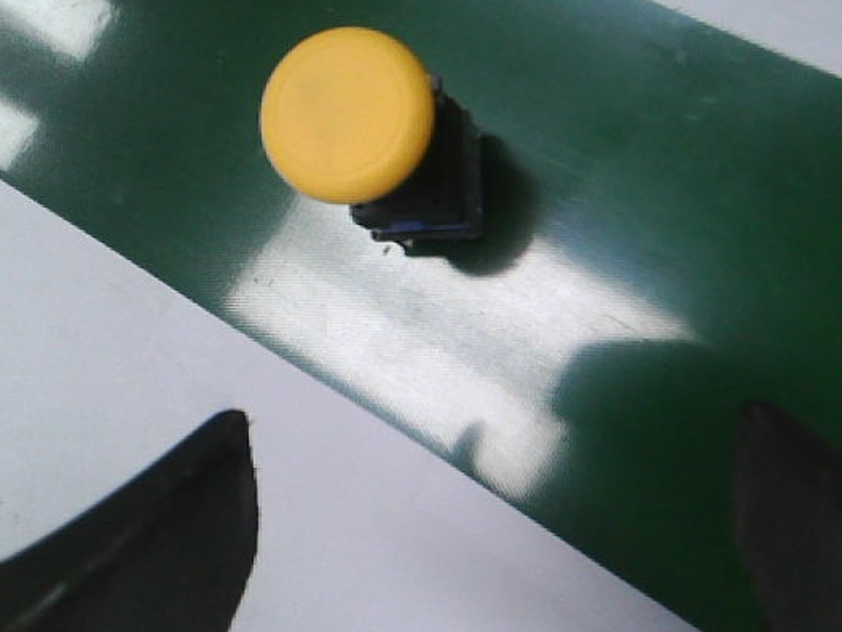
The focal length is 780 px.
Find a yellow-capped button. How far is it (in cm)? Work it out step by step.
Position in the image: (348, 107)
Edge pixels: (347, 27), (347, 203)
Apparent size = 203 − 27 = 176 px
Physical size ≈ 3.6 cm
Depth = focal length × physical size ÷ apparent size = 780 × 3.6 ÷ 176 = 16.0 cm
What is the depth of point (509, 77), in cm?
23.4
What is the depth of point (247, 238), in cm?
24.3
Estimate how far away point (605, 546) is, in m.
0.211
